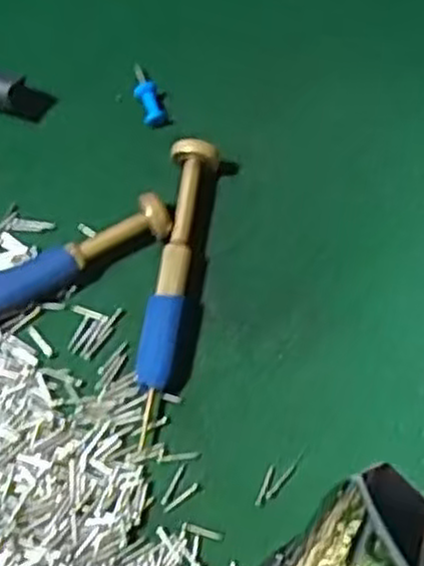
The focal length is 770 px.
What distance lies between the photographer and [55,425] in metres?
0.231

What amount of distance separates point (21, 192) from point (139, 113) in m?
0.047

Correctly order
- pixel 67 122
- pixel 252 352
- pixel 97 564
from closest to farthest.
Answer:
pixel 97 564 < pixel 252 352 < pixel 67 122

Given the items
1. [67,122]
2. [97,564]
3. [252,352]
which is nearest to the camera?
[97,564]

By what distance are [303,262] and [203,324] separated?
0.124ft

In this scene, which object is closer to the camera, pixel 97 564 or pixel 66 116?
pixel 97 564

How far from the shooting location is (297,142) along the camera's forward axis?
267mm

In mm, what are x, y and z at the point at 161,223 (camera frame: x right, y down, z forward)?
(-16, -18, 244)

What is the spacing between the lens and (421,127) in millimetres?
269

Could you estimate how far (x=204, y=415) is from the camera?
234 millimetres

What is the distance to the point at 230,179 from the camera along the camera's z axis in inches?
10.31

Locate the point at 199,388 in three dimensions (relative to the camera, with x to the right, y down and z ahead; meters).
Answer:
(-0.004, 0.033, 0.237)

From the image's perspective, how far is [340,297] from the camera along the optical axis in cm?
24.5

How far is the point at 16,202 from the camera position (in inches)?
10.11

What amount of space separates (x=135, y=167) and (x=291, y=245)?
0.058 meters

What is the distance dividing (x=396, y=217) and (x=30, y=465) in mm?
140

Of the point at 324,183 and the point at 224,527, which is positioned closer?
the point at 224,527

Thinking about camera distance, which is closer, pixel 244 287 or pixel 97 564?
pixel 97 564

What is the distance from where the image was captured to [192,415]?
23.5 cm

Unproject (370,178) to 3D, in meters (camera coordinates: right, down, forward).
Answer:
(0.053, -0.035, 0.262)

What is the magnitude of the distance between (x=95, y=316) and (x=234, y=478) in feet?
0.217

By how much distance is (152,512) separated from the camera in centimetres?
22.5

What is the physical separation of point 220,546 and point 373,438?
0.057 m
